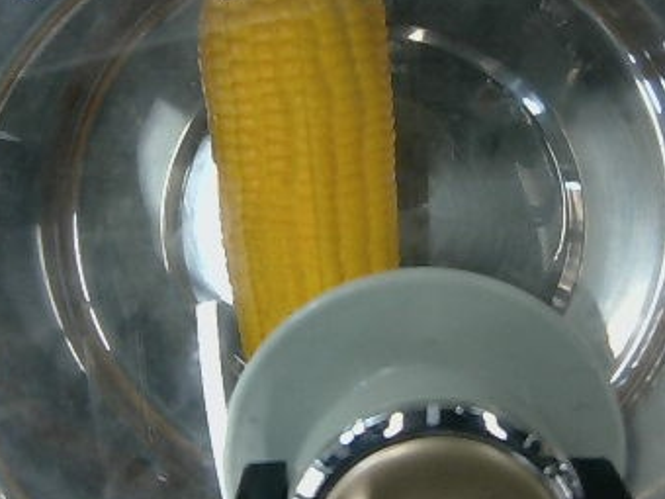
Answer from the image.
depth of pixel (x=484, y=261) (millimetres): 300
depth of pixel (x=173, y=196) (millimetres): 269
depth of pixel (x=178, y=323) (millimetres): 278
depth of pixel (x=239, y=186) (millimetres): 238
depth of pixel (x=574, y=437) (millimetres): 156
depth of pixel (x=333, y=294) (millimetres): 155
